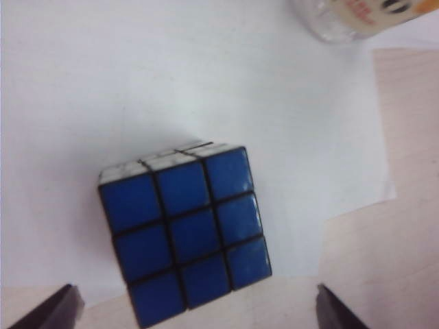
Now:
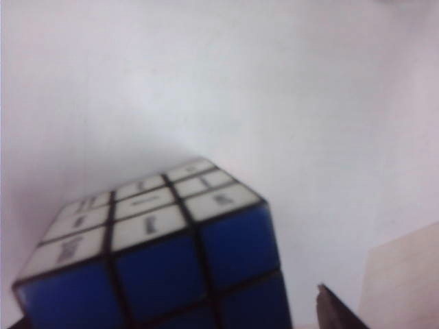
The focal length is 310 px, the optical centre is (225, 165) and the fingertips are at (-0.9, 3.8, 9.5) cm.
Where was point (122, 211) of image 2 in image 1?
[151, 161]
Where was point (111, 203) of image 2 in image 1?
[141, 162]
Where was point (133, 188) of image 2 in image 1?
[154, 156]
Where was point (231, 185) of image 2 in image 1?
[222, 145]
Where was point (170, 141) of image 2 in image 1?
[180, 127]
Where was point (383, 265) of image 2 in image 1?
[337, 233]
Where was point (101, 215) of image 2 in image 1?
[136, 166]
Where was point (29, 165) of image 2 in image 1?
[84, 134]
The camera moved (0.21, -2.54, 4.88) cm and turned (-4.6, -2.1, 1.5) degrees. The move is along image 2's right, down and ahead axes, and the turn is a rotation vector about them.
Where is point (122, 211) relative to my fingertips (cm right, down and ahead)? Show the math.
In image 1: (151, 161)
Lens distortion: small
With the camera's turn undone = (151, 161) rotated by (4.6, 2.1, -1.5) degrees = (162, 138)
Parallax in y = 138 − 211 = -73 px
Pixels from centre = 138 − 165 = -27 px
Depth = (focal length × move down − pixels from centre × move ahead) / parallax = (310 × (-2.54) − (-27) × 4.88) / (-73) = (-787.4 − (-131.76)) / (-73) = -655.64 / (-73) = 9.0 cm
Right of the camera = (x − centre x) × depth / focal length = (122 − 225) × 9.0 / 310 = -3.0 cm
Down from the camera = (y − centre y) × depth / focal length = (211 − 165) × 9.0 / 310 = 1.3 cm
Offset = (right, down, depth) − fingertips = (-3.0, 1.3, 9.0) − (-0.9, 3.8, 9.5) = (-2.1, -2.5, -0.5) cm
Would closing now pinch that exact spot? no
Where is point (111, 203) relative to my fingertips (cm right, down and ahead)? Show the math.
In image 1: (141, 162)
Lens distortion: small
With the camera's turn undone = (141, 162) rotated by (4.6, 2.1, -1.5) degrees = (152, 139)
Parallax in y = 139 − 203 = -64 px
Pixels from centre = 139 − 165 = -26 px
Depth = (focal length × move down − pixels from centre × move ahead) / parallax = (310 × (-2.54) − (-26) × 4.88) / (-64) = (-787.4 − (-126.88)) / (-64) = -660.52 / (-64) = 10.3 cm
Right of the camera = (x − centre x) × depth / focal length = (111 − 225) × 10.3 / 310 = -3.8 cm
Down from the camera = (y − centre y) × depth / focal length = (203 − 165) × 10.3 / 310 = 1.3 cm
Offset = (right, down, depth) − fingertips = (-3.8, 1.3, 10.3) − (-0.9, 3.8, 9.5) = (-2.9, -2.5, 0.8) cm
Would closing now pinch that exact spot? no
